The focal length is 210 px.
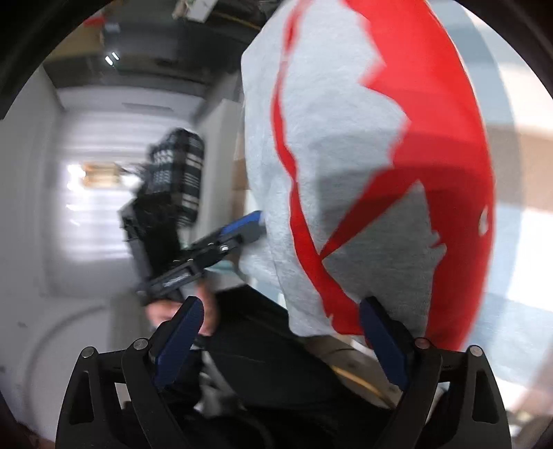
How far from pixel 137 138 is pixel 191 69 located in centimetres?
126.6

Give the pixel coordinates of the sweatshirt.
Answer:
(363, 172)

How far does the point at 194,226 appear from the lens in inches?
17.38

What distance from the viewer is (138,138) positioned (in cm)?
209.1

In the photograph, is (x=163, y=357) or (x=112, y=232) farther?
(x=112, y=232)

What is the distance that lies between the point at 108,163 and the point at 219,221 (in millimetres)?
2740

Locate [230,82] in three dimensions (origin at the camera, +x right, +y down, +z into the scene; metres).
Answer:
(-0.452, -1.384, 1.498)

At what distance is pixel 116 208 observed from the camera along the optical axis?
80.64 inches

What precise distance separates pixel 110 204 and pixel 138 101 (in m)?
1.30

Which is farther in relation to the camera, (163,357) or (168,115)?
(168,115)

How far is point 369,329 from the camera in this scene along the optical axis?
3.89 inches

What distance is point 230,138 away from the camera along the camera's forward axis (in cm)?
35.7

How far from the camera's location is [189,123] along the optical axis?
2408 mm

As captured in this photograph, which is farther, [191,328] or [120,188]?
[120,188]

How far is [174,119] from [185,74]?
980 mm

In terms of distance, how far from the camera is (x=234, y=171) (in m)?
0.36

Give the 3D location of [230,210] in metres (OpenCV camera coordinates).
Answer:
(-0.093, -0.050, 0.376)

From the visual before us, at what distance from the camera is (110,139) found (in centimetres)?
185.0
